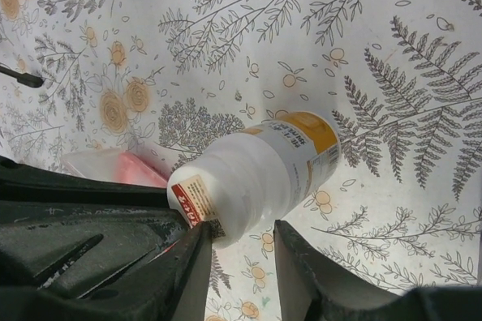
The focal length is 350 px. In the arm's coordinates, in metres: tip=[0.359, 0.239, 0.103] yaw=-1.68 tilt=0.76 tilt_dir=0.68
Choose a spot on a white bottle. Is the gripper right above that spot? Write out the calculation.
White bottle: at (268, 164)
Where the gripper would land: (242, 227)
Offset right in the image ≈ 0.001 m
Offset up in the image ≈ 0.024 m
Image right, in the arm's axes = (cos(yaw), sin(yaw)) = (cos(-1.68), sin(-1.68)) = (-0.109, -0.994)
Image up, in the arm's axes = (-sin(yaw), cos(yaw)) = (0.994, -0.109)
Move = offset right * image right + offset up * image up = 0.001 * (-0.109, -0.994) + 0.024 * (0.994, -0.109) = (0.024, -0.004) m
Target = tip + move = (0.359, 0.239) + (0.024, -0.004) = (0.383, 0.235) m
Distance to move = sqrt(0.024^2 + (-0.004)^2) = 0.024 m
Lined up (within 0.02 m)? 0.024 >= 0.02, so no
